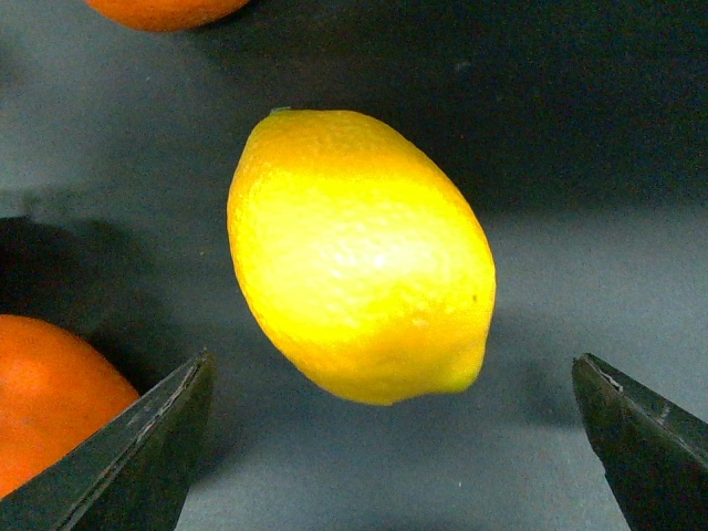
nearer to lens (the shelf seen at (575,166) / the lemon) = lemon
